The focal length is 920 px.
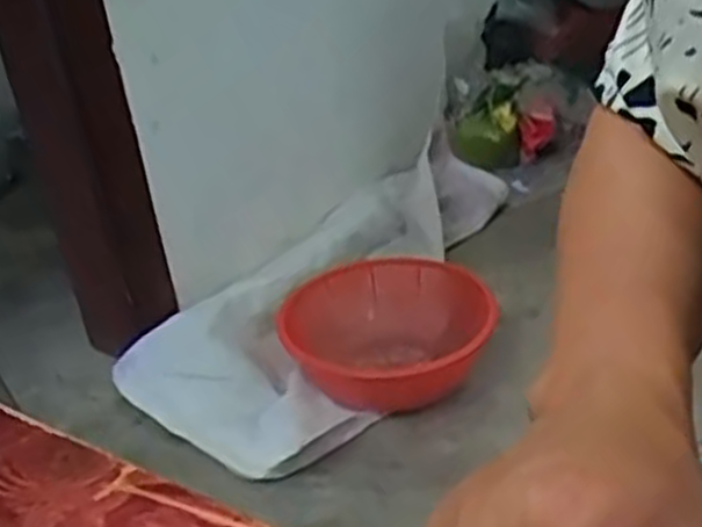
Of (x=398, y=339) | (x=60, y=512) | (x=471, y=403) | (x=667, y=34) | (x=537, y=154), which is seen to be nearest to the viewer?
(x=667, y=34)

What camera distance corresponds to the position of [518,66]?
2475 millimetres

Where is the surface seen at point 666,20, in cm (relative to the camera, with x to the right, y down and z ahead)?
(10.0, -7.7, 29.6)

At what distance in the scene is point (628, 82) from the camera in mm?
379

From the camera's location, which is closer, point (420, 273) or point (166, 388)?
point (166, 388)

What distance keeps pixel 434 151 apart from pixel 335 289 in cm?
53.6

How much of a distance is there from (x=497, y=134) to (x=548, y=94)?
0.211 metres

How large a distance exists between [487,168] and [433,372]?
0.905 metres

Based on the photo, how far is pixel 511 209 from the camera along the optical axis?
86.37 inches

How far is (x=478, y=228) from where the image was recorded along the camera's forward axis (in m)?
2.133

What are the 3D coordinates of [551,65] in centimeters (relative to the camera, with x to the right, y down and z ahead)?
(54.0, -53.2, 249.0)

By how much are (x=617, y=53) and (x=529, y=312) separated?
1425 millimetres

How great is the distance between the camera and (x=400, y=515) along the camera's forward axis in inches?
54.01

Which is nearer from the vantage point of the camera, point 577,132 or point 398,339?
point 398,339

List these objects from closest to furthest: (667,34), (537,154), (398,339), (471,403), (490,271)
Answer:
(667,34)
(471,403)
(398,339)
(490,271)
(537,154)

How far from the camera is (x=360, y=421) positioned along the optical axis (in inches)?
58.57

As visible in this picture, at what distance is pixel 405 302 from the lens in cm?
174.9

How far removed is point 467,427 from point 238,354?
0.437 meters

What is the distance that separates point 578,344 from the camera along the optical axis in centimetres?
30.6

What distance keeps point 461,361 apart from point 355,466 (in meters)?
0.235

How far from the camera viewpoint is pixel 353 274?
5.698 ft

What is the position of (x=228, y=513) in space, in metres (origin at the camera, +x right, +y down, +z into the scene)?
(-0.048, 0.098, 0.358)

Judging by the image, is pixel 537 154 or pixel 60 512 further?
pixel 537 154
